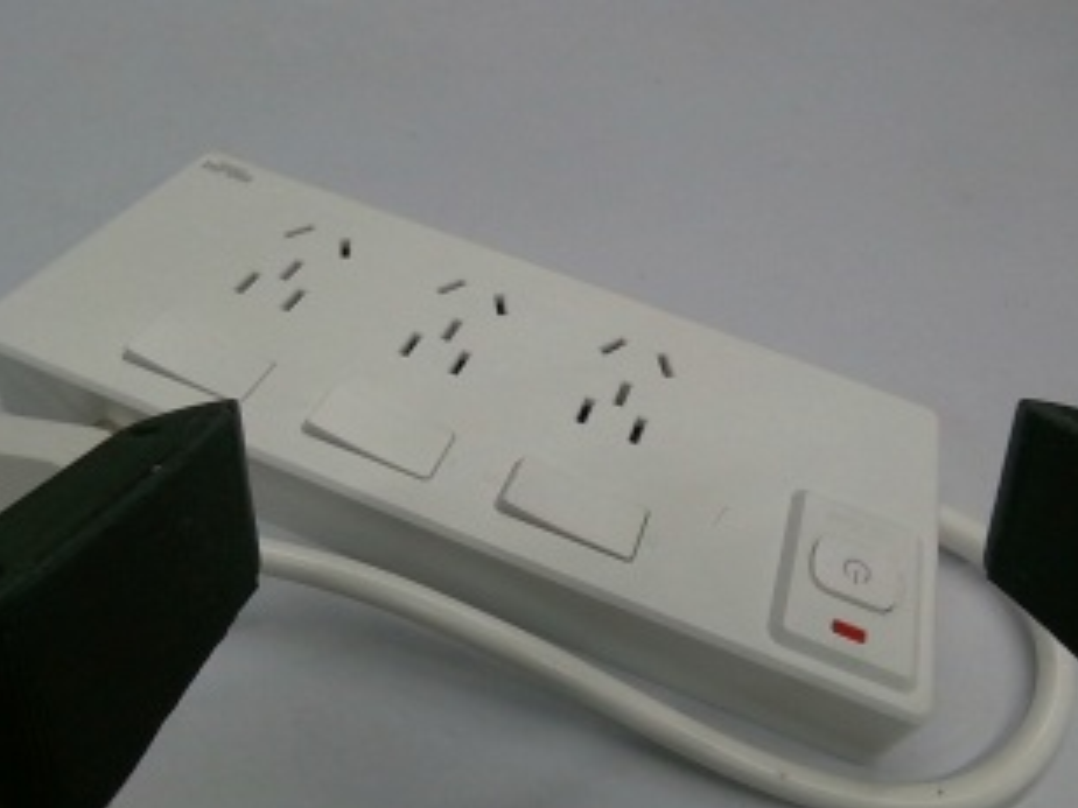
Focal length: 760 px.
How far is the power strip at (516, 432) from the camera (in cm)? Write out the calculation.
True size ≈ 20.8 cm
Edges: (72, 250), (933, 603)
Apparent size = √((933 − 72)² + (603 − 250)²) = 931 px
Depth = focal length × true size ÷ apparent size = 760 × 20.8 ÷ 931 = 17.0 cm
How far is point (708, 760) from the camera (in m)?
0.142
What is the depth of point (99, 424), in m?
0.162
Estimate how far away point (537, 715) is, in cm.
15.0
